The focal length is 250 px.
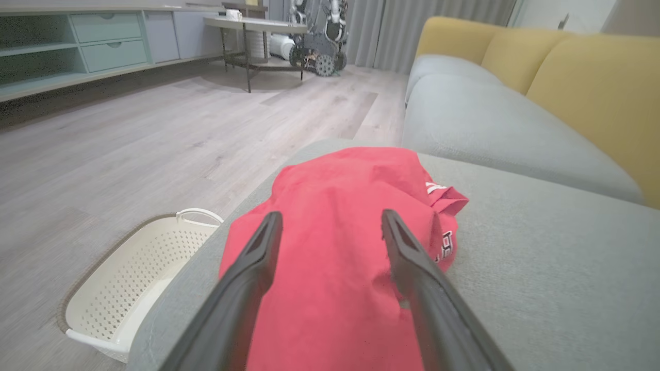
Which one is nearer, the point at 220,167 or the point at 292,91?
the point at 220,167

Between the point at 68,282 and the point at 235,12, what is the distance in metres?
1.85

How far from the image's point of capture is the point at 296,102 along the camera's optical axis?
1.83 metres

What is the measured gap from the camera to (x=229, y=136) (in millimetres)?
1275

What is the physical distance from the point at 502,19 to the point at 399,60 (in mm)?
1198

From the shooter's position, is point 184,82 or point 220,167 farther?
point 184,82

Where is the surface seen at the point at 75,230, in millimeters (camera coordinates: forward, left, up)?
(708, 748, -99)

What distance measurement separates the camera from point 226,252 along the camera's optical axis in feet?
0.79

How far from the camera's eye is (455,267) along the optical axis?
0.26m

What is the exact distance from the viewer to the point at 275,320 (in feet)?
0.54

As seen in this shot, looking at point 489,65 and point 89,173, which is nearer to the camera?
point 89,173

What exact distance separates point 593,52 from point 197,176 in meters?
1.63

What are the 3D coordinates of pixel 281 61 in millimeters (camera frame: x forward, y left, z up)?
(3008, 588, 1638)

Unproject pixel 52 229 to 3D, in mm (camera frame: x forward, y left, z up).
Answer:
(697, 814, -95)

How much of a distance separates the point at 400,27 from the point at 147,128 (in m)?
3.11

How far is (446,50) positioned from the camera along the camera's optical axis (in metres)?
2.38

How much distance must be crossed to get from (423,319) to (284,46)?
344.8cm

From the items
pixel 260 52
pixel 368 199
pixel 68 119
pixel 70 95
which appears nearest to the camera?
pixel 368 199

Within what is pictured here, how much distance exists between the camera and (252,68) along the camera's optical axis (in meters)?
2.17

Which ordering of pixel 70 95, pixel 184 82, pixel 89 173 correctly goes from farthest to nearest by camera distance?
1. pixel 184 82
2. pixel 70 95
3. pixel 89 173

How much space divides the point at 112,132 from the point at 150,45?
0.81m

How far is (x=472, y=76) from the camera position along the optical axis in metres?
1.50

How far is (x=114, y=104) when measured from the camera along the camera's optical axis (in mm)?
1465
